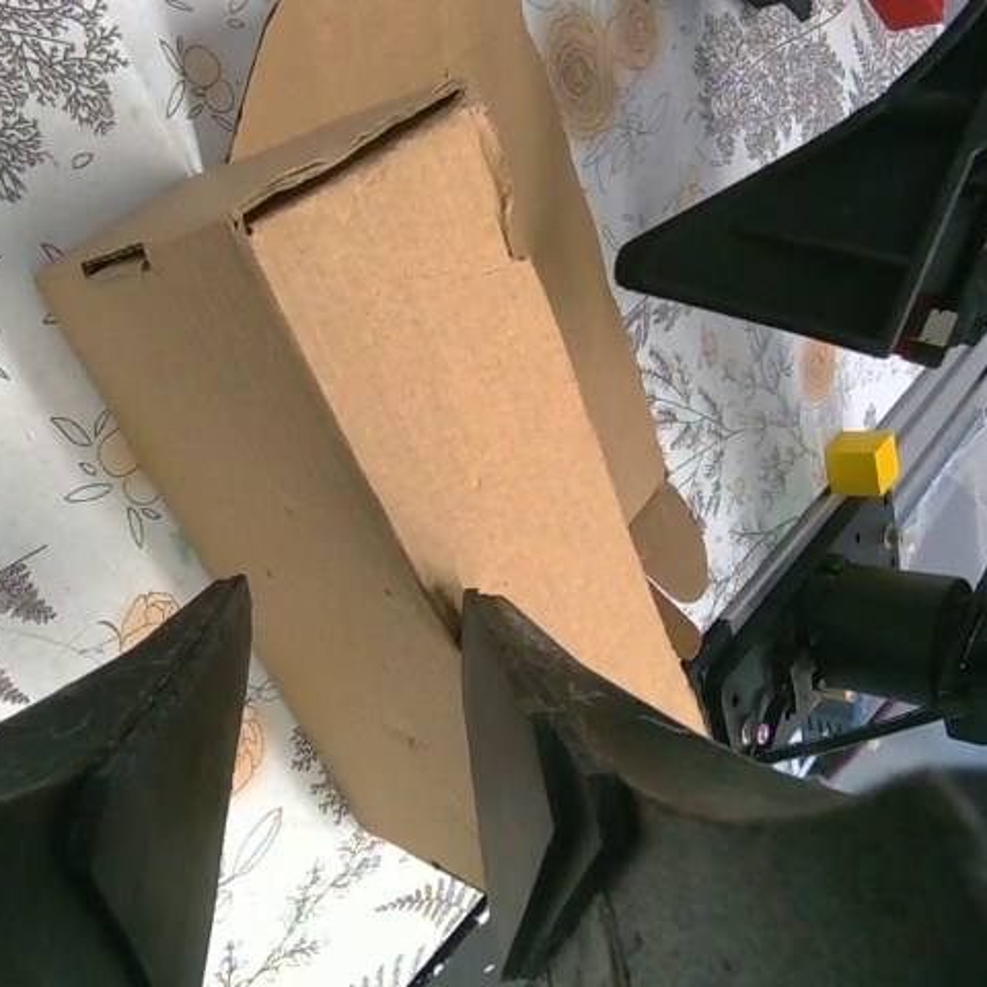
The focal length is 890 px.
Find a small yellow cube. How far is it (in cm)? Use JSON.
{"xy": [864, 451], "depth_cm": 44.6}
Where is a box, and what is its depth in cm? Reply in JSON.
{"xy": [309, 317], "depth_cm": 13.1}
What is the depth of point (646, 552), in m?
0.345
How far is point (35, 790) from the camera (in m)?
0.063
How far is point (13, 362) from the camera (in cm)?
18.9
